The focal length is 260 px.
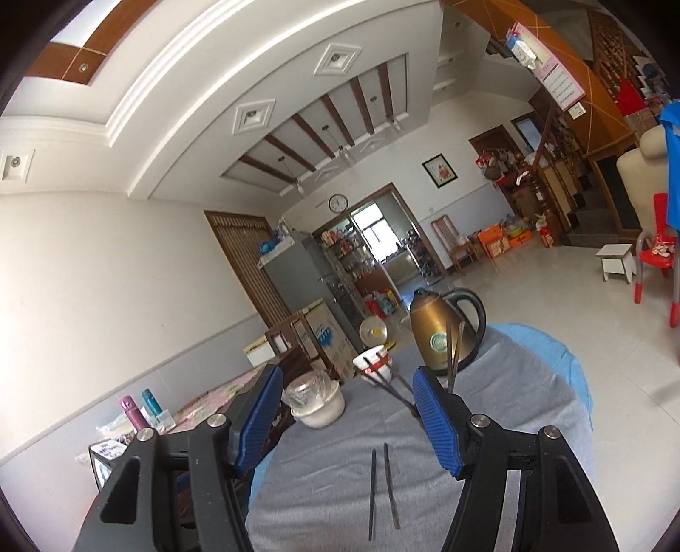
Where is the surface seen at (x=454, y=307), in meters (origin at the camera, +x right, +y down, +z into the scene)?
(0.279, 0.020, 0.624)

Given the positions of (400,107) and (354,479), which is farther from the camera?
(400,107)

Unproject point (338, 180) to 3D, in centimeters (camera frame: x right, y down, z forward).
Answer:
(-9.7, -223.5, 455.1)

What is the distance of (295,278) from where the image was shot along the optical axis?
3245 millimetres

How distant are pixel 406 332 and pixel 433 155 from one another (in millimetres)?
3327

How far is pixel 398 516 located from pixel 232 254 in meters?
3.096

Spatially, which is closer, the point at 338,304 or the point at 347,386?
the point at 347,386

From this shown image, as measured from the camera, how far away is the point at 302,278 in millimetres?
3223

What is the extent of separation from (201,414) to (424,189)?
469.4cm

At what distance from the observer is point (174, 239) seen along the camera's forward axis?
83.13 inches

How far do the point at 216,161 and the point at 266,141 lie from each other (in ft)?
2.124

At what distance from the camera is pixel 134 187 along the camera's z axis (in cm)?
161.4

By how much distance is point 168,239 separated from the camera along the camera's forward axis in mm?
2028

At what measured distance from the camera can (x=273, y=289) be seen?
10.909ft

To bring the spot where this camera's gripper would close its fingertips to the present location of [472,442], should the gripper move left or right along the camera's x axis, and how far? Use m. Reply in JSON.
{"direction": "right", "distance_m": 0.042}

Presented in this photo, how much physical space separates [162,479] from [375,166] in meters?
5.046

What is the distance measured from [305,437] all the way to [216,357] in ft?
5.103

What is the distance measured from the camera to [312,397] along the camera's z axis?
0.721m

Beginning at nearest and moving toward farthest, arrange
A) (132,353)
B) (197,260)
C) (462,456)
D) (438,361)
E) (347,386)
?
1. (462,456)
2. (438,361)
3. (347,386)
4. (132,353)
5. (197,260)

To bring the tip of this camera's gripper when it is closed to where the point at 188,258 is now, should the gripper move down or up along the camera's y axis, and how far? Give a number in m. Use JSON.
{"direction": "up", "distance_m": 0.437}

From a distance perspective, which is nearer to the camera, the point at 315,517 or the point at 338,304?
the point at 315,517

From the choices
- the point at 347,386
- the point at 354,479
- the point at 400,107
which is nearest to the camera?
the point at 354,479

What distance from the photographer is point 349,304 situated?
362.2 centimetres

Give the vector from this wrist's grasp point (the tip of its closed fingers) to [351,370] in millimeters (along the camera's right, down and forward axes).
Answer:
(77, 691, 2510)

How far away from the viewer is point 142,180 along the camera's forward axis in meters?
1.625

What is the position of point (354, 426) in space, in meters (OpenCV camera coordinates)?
(0.029, 0.344, 0.648)

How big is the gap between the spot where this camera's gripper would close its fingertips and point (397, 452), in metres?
0.444
